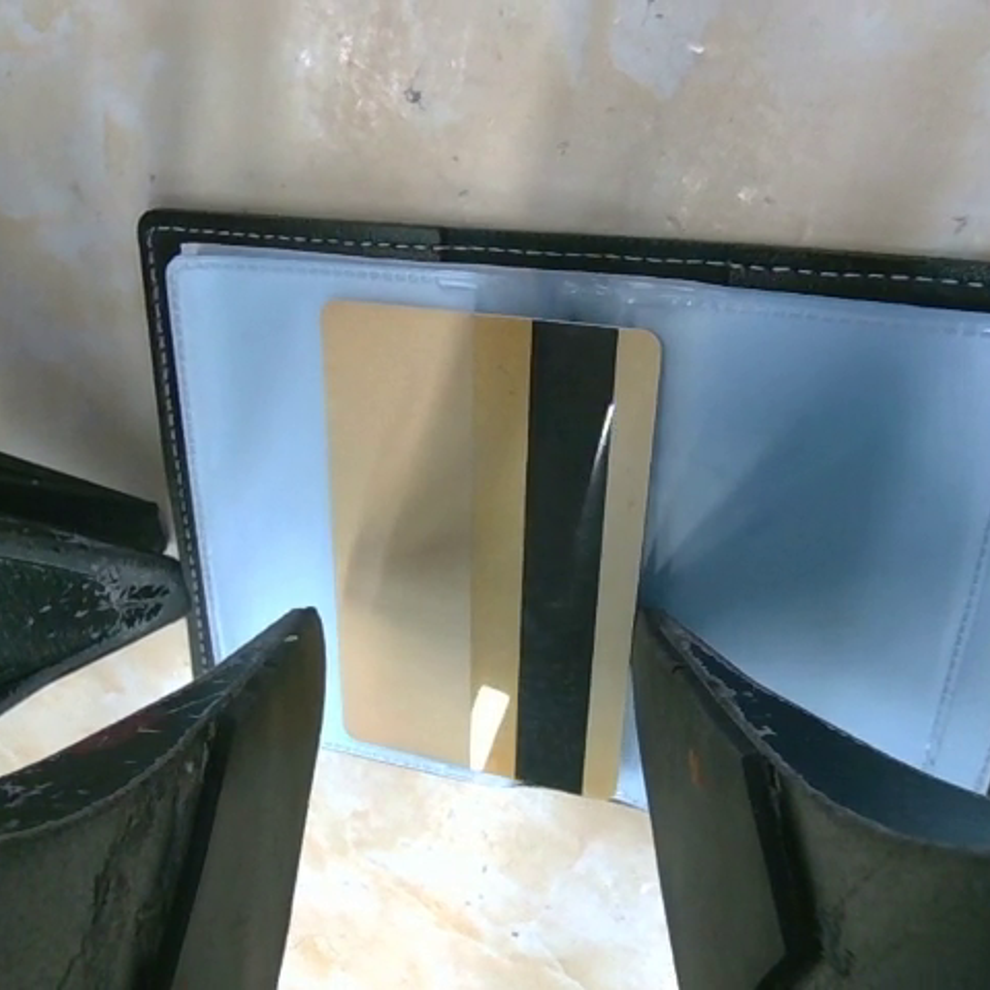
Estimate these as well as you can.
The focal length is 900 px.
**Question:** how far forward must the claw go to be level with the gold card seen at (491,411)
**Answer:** I'd say 0.022 meters.

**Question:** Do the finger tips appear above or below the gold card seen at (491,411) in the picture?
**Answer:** The finger tips appear below the gold card seen at (491,411) in the picture.

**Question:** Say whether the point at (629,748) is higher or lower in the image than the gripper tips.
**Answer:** The point at (629,748) is lower in the image.

